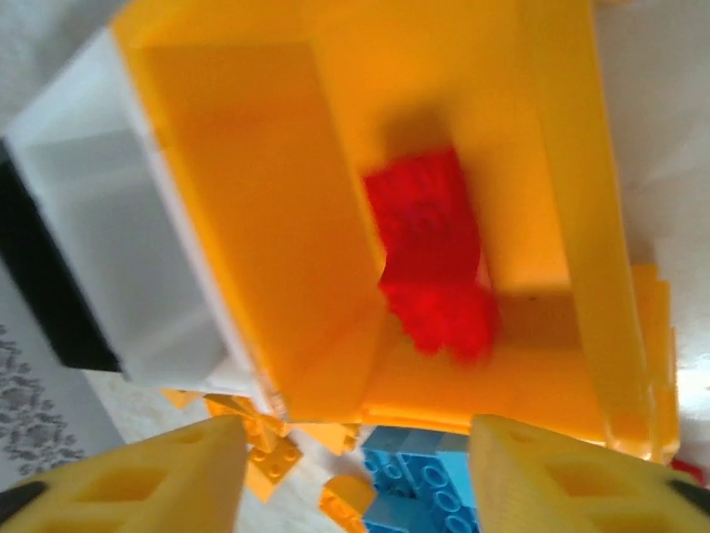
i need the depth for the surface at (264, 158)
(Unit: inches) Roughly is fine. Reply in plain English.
6 inches from the camera.
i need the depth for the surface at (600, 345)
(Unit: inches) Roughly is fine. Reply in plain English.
4 inches from the camera.
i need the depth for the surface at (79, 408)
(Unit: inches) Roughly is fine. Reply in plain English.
25 inches from the camera.
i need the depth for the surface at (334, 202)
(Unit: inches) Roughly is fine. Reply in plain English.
7 inches from the camera.
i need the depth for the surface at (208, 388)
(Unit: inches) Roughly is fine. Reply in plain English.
10 inches from the camera.
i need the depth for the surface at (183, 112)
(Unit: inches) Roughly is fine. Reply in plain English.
6 inches from the camera.
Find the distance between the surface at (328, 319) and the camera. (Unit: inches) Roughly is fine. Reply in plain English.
It's 7 inches away.
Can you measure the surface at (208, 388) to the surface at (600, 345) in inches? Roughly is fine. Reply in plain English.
Just about 8 inches.
